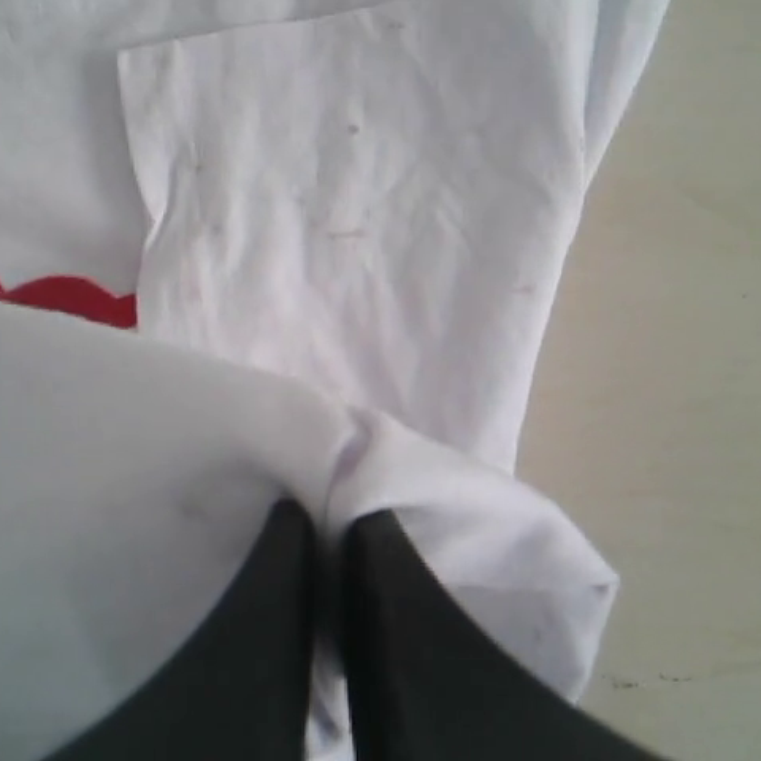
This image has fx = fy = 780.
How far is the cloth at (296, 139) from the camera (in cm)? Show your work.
Physical span ≈ 15.7 cm
Edge pixels: (121, 82), (574, 231)
Apparent span = √((574 − 121)² + (231 − 82)²) = 477 px
Depth = focal length × physical span ÷ apparent span = 780 × 15.7 ÷ 477 = 25.7 cm
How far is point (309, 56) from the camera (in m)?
0.260
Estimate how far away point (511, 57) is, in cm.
25.8
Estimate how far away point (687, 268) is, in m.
0.251
